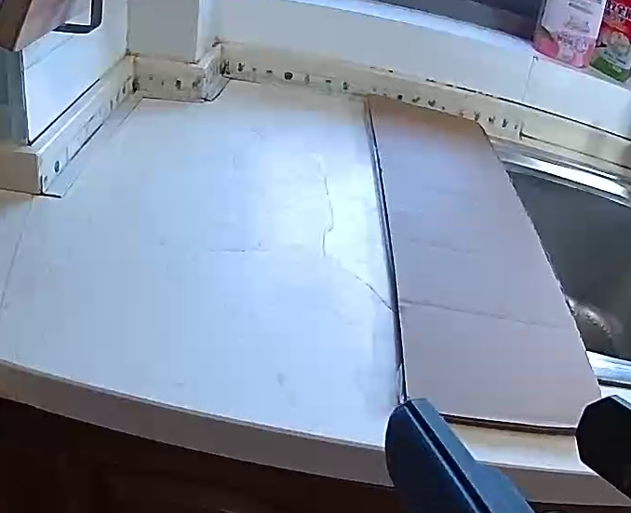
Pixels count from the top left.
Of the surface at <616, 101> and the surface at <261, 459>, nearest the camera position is the surface at <261, 459>.
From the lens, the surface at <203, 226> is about 453 mm away.
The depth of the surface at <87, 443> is 369 mm.
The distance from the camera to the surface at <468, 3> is 801 mm.
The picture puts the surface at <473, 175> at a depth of 616 mm.
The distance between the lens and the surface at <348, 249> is 470 mm.
